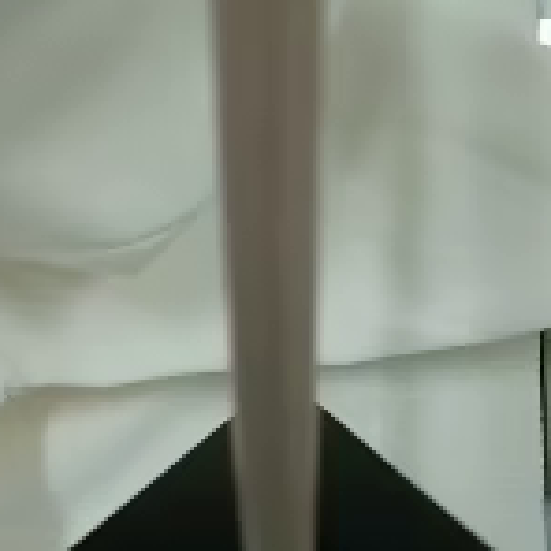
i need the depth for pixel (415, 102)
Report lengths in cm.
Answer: 29.8 cm, roughly.
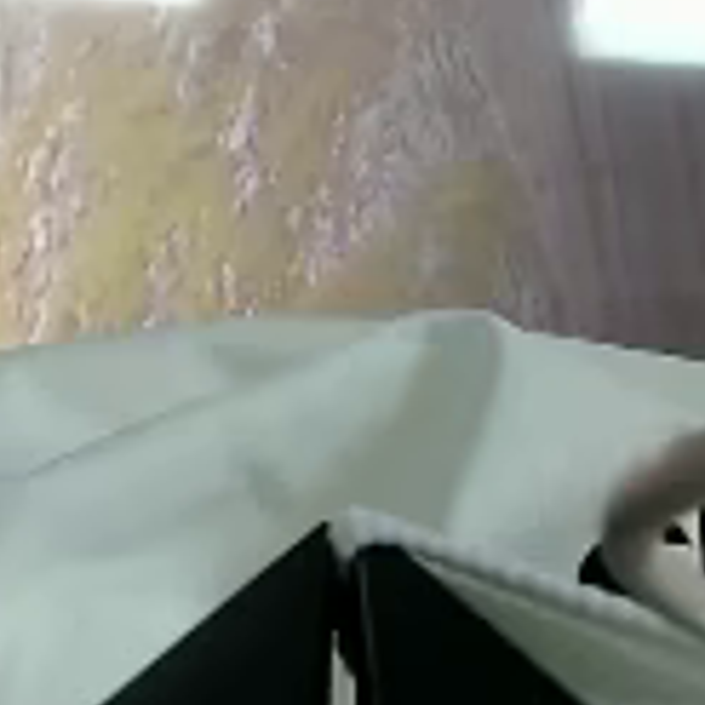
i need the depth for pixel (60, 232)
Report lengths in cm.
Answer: 33.7 cm, roughly.
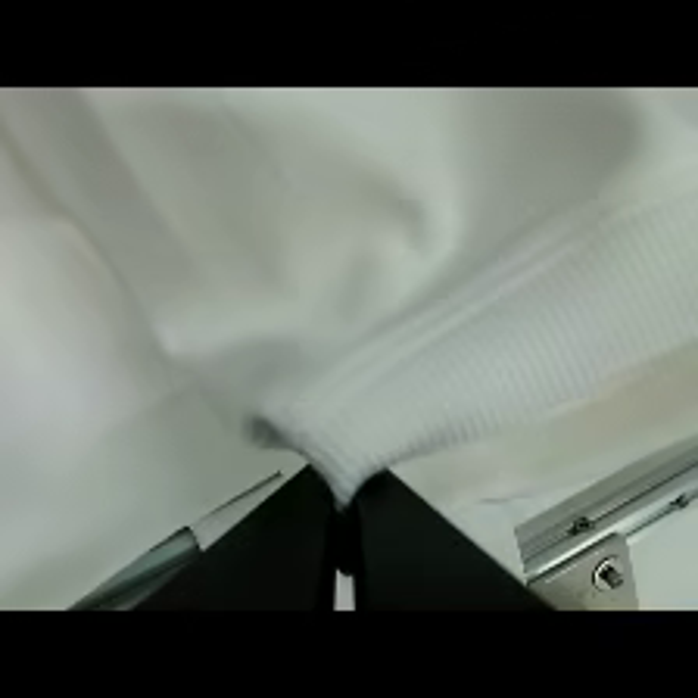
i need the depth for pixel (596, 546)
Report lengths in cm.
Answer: 38.8 cm, roughly.
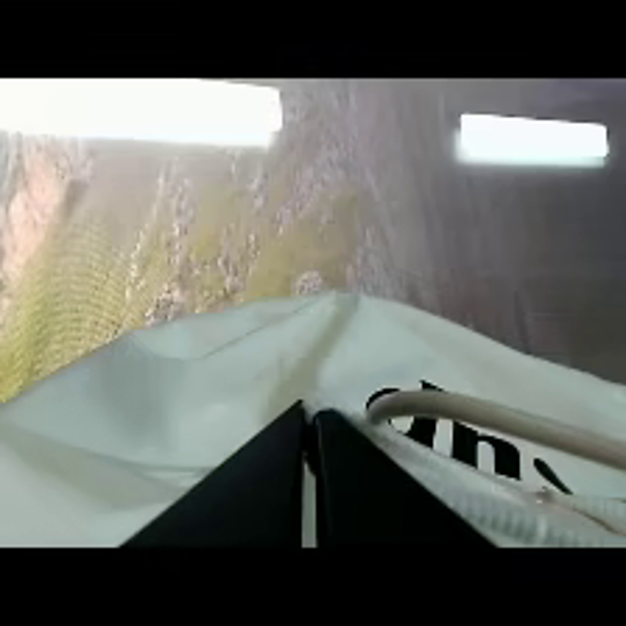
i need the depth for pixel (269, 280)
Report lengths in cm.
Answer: 37.0 cm, roughly.
